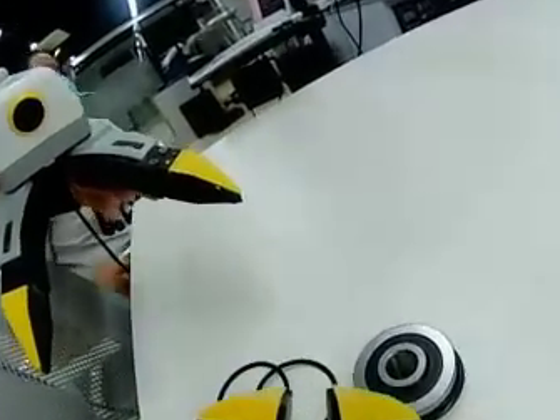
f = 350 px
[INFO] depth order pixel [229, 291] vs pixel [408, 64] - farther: Pixel [408, 64]
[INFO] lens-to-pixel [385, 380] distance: 119 mm
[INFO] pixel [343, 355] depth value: 161 mm
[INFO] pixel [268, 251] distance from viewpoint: 260 mm
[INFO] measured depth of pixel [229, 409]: 84 mm
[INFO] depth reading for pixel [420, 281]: 171 mm
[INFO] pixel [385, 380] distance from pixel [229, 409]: 64 mm
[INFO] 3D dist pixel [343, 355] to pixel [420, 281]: 55 mm
